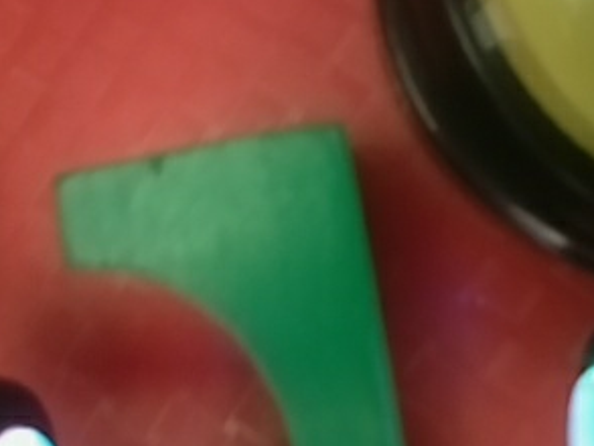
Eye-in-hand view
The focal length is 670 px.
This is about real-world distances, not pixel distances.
**Please give distance of the spot at (84,92) from the spot at (189,183). Tell me briefly.**
About 4.4 cm.

**Where along the depth axis is the spot at (515,238), counting from the camera? Tell me briefly.**
9.1 cm, roughly.

**What depth does the camera see the spot at (11,1) at? Tell me briefly.**
Roughly 9.9 cm.

**Quick one: the spot at (189,183) or the spot at (122,288), which is farther out from the camera? Tell me briefly.**
Farther: the spot at (122,288)

**How big is the depth gap between the spot at (84,92) and the spot at (534,193)? Tell me briefly.**
By about 2.6 cm.

